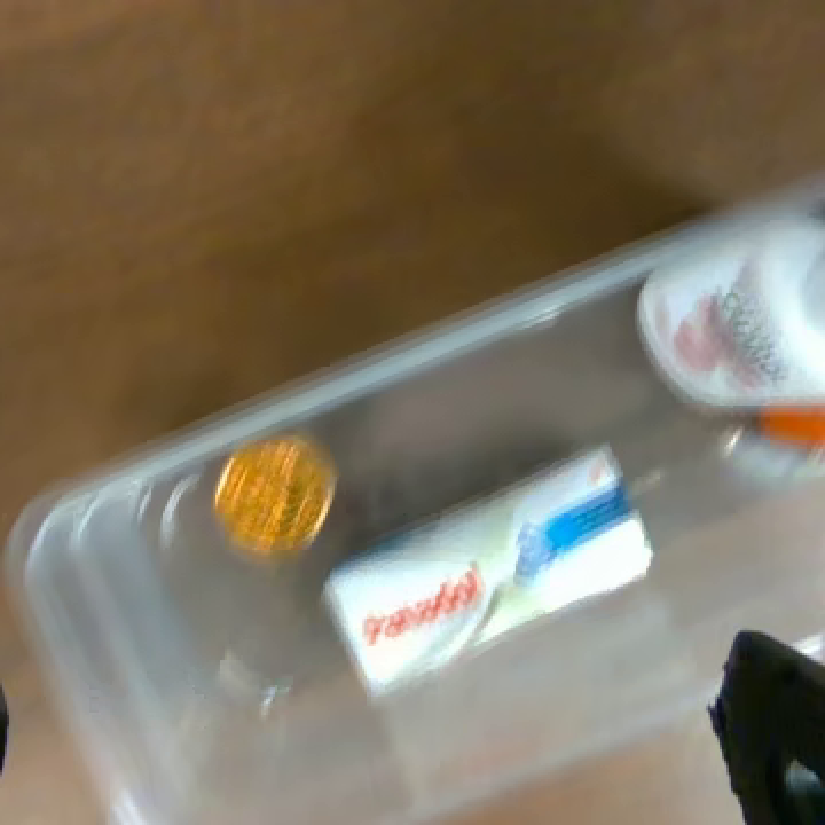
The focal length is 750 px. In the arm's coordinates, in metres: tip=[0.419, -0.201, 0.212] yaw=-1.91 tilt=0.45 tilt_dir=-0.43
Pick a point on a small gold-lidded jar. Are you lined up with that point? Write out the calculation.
Small gold-lidded jar: at (278, 480)
Where the gripper would land: (344, 487)
Error right in the picture ≈ -0.024 m
Error up in the picture ≈ 0.008 m
Picture right, in the arm's axes = (cos(yaw), sin(yaw)) = (cos(-1.91), sin(-1.91)) = (-0.333, -0.943)
Picture up, in the arm's axes = (-sin(yaw), cos(yaw)) = (0.943, -0.333)
Move = error right · picture right + error up · picture up = -0.024 · (-0.333, -0.943) + 0.008 · (0.943, -0.333) = (0.016, 0.020) m
Target = tip + move = (0.419, -0.201) + (0.016, 0.020) = (0.435, -0.181) m
Length of the move = √(0.016² + 0.020²) = 0.026 m
Lined up (within 0.02 m)? 0.026 ≥ 0.02, so no
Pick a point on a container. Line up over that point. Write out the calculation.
Container: at (232, 729)
Where the gripper would land: (344, 487)
Error right in the picture ≈ -0.047 m
Error up in the picture ≈ -0.105 m
Picture right, in the arm's axes = (cos(yaw), sin(yaw)) = (cos(-1.91), sin(-1.91)) = (-0.333, -0.943)
Picture up, in the arm's axes = (-sin(yaw), cos(yaw)) = (0.943, -0.333)
Move = error right · picture right + error up · picture up = -0.047 · (-0.333, -0.943) + (-0.105) · (0.943, -0.333) = (-0.083, 0.079) m
Target = tip + move = (0.419, -0.201) + (-0.083, 0.079) = (0.336, -0.122) m
Length of the move = √((-0.083)² + 0.079²) = 0.115 m
Lined up already (within 0.02 m)? 0.115 ≥ 0.02, so no
